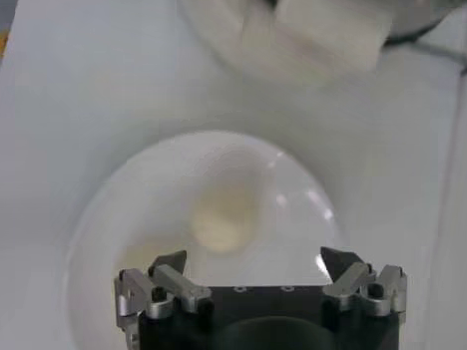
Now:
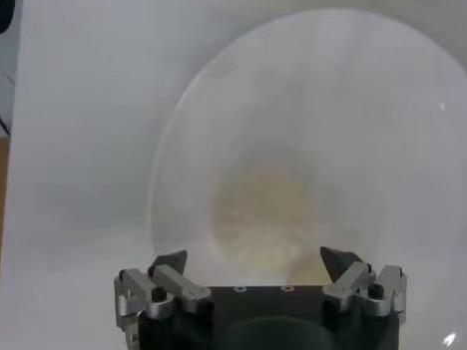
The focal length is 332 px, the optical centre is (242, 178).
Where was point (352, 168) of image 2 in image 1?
[231, 240]
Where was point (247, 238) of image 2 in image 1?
hidden
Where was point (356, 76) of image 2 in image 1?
[239, 174]
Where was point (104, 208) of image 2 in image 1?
[31, 260]
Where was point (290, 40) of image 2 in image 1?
[190, 148]
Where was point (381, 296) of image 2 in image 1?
on the gripper
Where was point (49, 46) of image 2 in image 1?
[5, 134]
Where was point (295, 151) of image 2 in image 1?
[188, 225]
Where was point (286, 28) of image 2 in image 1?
[187, 140]
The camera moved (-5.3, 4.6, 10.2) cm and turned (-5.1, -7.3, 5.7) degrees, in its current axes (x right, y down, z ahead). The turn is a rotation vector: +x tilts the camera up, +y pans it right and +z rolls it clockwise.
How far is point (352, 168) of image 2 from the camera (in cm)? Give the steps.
Match in image 1: (231, 240)
Lens distortion: small
With the camera's turn undone = (231, 240) rotated by (5.1, 7.3, -5.7) degrees = (278, 209)
Parallax in x = 278 - 352 = -74 px
Pixels from centre = 278 - 242 = 36 px
Depth = (focal length × move right - pixels from centre × move ahead) / parallax = (332 × (-5.3) - 36 × 10.2) / (-74) = (-1759.6 - 367.2) / (-74) = -2126.8 / (-74) = 28.7 cm
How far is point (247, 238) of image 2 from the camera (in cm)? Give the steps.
Match in image 1: hidden, so can't triangulate
Depth ≈ 26.8 cm
